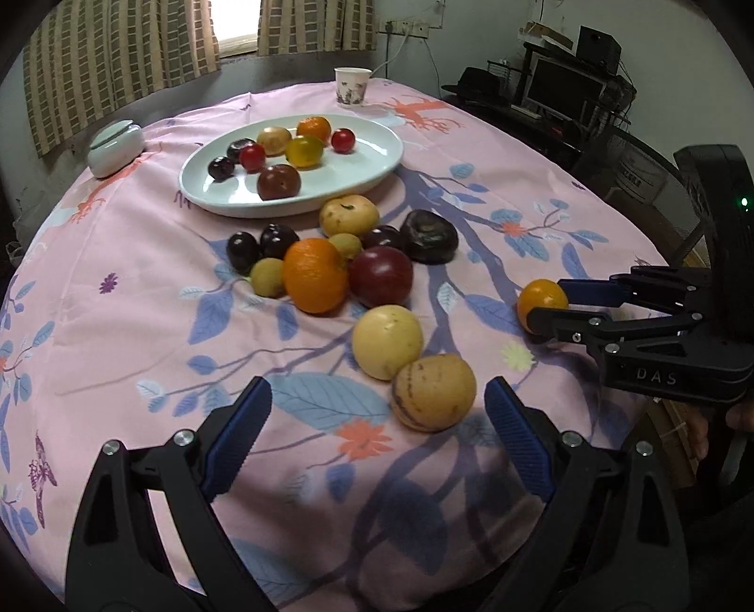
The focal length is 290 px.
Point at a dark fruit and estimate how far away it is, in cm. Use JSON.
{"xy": [381, 275], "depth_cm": 16.6}
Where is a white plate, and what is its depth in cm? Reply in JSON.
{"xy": [375, 156], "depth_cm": 31.4}
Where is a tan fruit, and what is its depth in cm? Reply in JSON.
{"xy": [436, 390], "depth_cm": 11.7}
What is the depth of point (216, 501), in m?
0.097
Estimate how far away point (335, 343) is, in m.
0.168
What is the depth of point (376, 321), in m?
0.143
